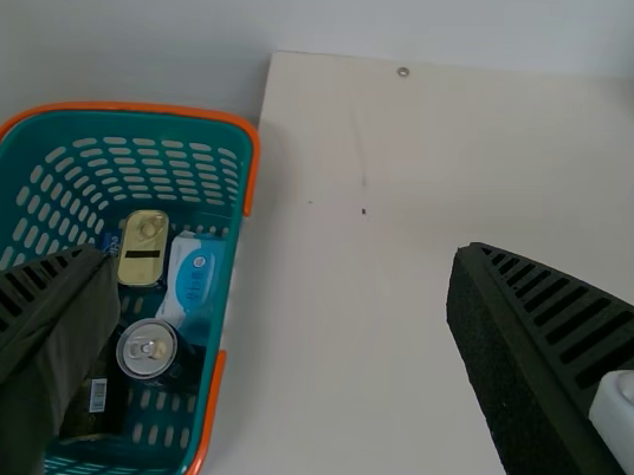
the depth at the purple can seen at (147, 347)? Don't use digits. Sixteen inches
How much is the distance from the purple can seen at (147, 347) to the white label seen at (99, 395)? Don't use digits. Five inches
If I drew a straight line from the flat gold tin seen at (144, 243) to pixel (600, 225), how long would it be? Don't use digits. Twenty-one inches
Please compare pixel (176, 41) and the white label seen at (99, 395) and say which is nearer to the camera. The white label seen at (99, 395)
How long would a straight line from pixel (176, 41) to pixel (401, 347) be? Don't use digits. Eighteen inches
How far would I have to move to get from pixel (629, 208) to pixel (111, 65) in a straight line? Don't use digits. Twenty-seven inches
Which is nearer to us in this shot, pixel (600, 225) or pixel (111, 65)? Pixel (600, 225)
